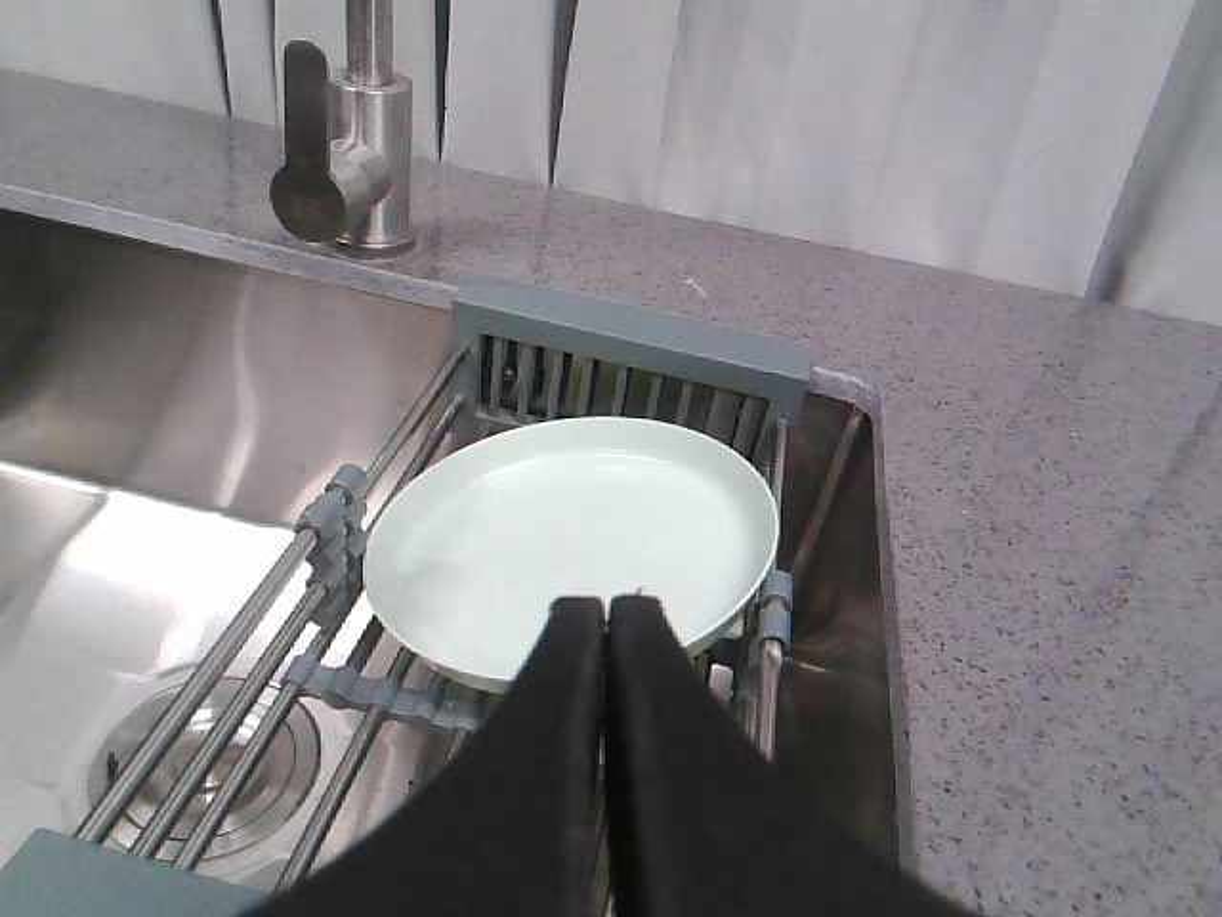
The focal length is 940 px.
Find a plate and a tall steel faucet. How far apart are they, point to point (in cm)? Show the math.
Plate: at (604, 507), depth ≈ 46.0 cm
Tall steel faucet: at (340, 190), depth ≈ 46.9 cm
Difference across the image ≈ 20.5 cm
Depth difference = 46.9 - 46.0 = 0.9 cm
Distance = √(difference across the image² + depth difference²) = √(20.5² + 0.9²) = 20.5 cm
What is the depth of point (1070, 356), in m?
0.55
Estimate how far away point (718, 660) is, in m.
0.40
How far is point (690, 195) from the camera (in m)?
0.65
